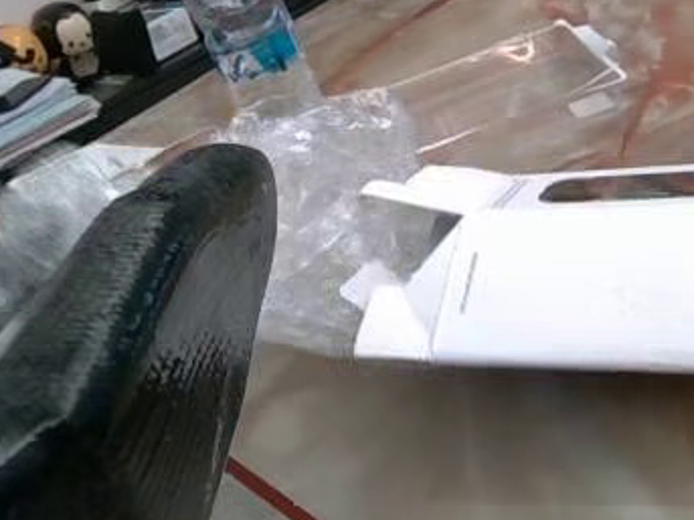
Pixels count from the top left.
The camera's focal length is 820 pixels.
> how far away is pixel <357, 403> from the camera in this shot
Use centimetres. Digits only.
28.6
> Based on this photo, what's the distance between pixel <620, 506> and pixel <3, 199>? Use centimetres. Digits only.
17.0
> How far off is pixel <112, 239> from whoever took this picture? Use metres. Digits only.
0.071
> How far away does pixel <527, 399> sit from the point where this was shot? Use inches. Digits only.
10.1
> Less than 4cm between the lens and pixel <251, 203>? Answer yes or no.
no
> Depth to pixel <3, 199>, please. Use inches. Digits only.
7.2
